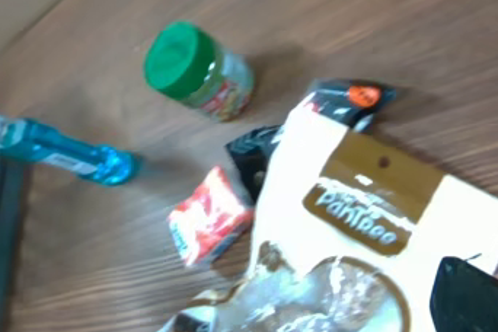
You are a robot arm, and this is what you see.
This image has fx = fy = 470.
<question>A pointer held at the green-lidded jar at (195, 70) should indicate the bottle at (26, 140). Which way in the image does it aim horizontally, right or left?</question>
<answer>Left.</answer>
<question>If a reach ended at the green-lidded jar at (195, 70) instead of the bottle at (26, 140), which way must the arm go to fix it, left or right?</question>
<answer>Left.</answer>
<question>Suppose the image is rotated 180 degrees. Which of the bottle at (26, 140) or the green-lidded jar at (195, 70) would end up nearer the top edge?</question>
<answer>The bottle.</answer>
